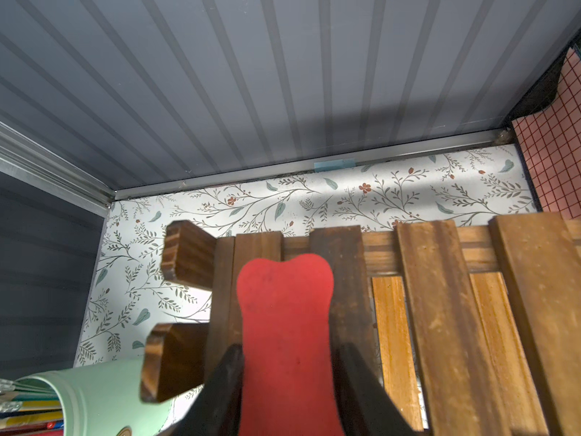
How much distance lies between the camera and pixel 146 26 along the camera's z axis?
0.845 feet

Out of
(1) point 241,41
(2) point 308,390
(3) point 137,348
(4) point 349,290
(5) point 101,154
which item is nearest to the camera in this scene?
(2) point 308,390

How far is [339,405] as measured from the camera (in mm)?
86

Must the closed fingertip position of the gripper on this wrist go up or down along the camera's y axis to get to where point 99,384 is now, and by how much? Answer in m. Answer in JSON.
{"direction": "down", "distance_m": 0.119}

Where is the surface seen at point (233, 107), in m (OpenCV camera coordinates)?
(-0.084, -0.152, 0.358)

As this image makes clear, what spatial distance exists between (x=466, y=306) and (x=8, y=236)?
1.907 feet

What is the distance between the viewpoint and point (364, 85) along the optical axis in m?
0.34

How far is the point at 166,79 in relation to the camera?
313 millimetres

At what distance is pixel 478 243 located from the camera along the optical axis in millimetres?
111

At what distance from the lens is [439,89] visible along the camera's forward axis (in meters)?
0.35

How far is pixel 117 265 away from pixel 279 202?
31.6 centimetres

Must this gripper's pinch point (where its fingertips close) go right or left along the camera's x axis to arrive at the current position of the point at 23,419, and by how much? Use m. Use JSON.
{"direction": "left", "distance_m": 0.243}

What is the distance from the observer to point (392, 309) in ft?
0.69

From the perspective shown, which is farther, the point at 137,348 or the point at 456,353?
the point at 137,348

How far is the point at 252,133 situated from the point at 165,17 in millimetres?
181

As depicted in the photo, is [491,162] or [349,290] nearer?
[349,290]

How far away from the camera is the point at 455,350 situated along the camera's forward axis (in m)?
0.09

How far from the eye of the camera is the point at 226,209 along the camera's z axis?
0.45 m

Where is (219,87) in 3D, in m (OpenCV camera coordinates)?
(-0.095, -0.164, 0.327)

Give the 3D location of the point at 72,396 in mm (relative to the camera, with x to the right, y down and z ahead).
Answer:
(-210, 160, 233)

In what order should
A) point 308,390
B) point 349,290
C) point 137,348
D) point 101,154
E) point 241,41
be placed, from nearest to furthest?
point 308,390 < point 349,290 < point 241,41 < point 137,348 < point 101,154

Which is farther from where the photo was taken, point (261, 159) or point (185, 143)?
point (261, 159)

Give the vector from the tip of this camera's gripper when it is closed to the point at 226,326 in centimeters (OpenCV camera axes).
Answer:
(-2.9, -0.4, 1.6)

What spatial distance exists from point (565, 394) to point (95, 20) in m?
0.42

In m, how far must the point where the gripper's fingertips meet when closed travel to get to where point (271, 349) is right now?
0.01

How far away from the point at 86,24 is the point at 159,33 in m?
0.07

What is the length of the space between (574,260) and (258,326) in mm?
126
